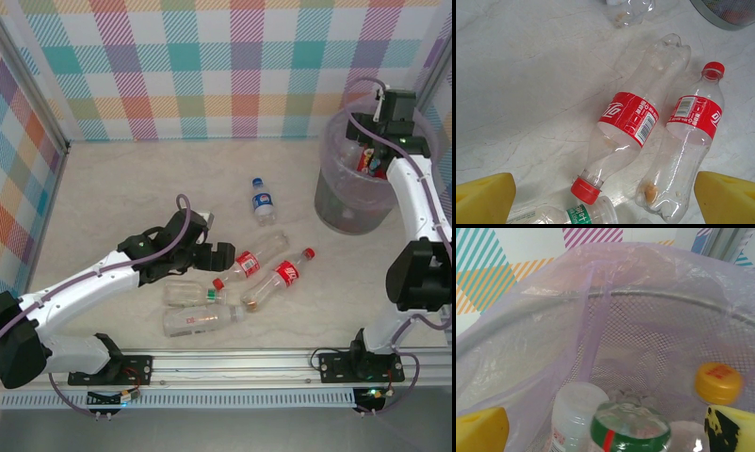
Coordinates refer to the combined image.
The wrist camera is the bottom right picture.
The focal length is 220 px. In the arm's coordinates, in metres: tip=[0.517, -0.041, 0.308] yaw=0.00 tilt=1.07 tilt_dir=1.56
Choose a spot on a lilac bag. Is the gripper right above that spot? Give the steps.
Lilac bag: at (594, 294)
Going straight down, the gripper lands at: (604, 445)
Offset right in the picture: about -0.006 m
Offset up in the picture: about 0.073 m
Picture right, in the arm's axes = (cos(yaw), sin(yaw)) = (cos(0.00), sin(0.00)) = (1.000, 0.000)
Picture up, in the arm's axes = (-sin(yaw), cos(yaw)) = (0.000, 1.000)
Move = offset right * picture right + offset up * picture up = -0.006 * (1.000, 0.000) + 0.073 * (0.000, 1.000) = (-0.006, 0.073) m
Goal = tip + move = (0.517, -0.041) + (-0.006, 0.073) = (0.511, 0.032) m
Length of the move = sqrt((-0.006)^2 + 0.073^2) = 0.073 m
Lined up (within 0.02 m)? 0.073 >= 0.02, so no
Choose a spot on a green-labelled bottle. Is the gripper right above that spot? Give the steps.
Green-labelled bottle: at (630, 438)
Going straight down, the gripper lands at: (604, 445)
Offset right in the picture: about 0.019 m
Offset up in the picture: about 0.004 m
Picture right, in the arm's axes = (cos(yaw), sin(yaw)) = (cos(0.00), sin(0.00)) = (1.000, 0.000)
Picture up, in the arm's axes = (-sin(yaw), cos(yaw)) = (0.000, 1.000)
Move = offset right * picture right + offset up * picture up = 0.019 * (1.000, 0.000) + 0.004 * (0.000, 1.000) = (0.019, 0.004) m
Goal = tip + move = (0.517, -0.041) + (0.019, 0.004) = (0.536, -0.037) m
Length of the move = sqrt(0.019^2 + 0.004^2) = 0.019 m
Lined up (within 0.02 m)? 0.019 < 0.02, so yes
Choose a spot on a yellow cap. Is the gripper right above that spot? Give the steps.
Yellow cap: at (719, 383)
Going straight down, the gripper lands at: (604, 445)
Offset right in the picture: about 0.074 m
Offset up in the picture: about 0.030 m
Picture right, in the arm's axes = (cos(yaw), sin(yaw)) = (cos(0.00), sin(0.00)) = (1.000, 0.000)
Picture up, in the arm's axes = (-sin(yaw), cos(yaw)) = (0.000, 1.000)
Move = offset right * picture right + offset up * picture up = 0.074 * (1.000, 0.000) + 0.030 * (0.000, 1.000) = (0.074, 0.030) m
Goal = tip + move = (0.517, -0.041) + (0.074, 0.030) = (0.591, -0.011) m
Length of the move = sqrt(0.074^2 + 0.030^2) = 0.080 m
Lined up (within 0.02 m)? 0.080 >= 0.02, so no
